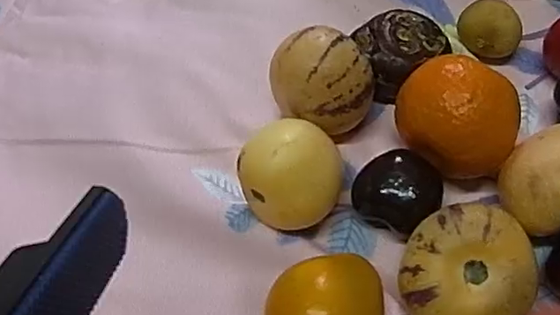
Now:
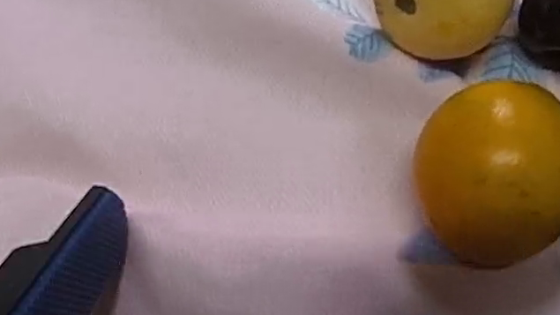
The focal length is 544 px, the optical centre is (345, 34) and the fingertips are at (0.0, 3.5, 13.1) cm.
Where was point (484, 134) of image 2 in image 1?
[304, 297]
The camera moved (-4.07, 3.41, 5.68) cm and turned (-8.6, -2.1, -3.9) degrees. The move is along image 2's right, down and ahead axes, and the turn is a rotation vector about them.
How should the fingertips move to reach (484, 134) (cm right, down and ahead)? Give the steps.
Match in image 1: (304, 297)
Lens distortion: too large to triangulate
Estimated depth: about 10.0 cm
Right of the camera = (x - centre x) * depth / focal length = (484 - 345) * 10.0 / 544 = 2.6 cm
Down from the camera = (y - centre y) * depth / focal length = (134 - 34) * 10.0 / 544 = 1.8 cm
From the fingertips = (right, down, depth) - fingertips = (2.6, 1.8, 10.0) - (0.0, 3.5, 13.1) = (2.6, -1.7, -3.1) cm
Would the fingertips close on that exact spot? no
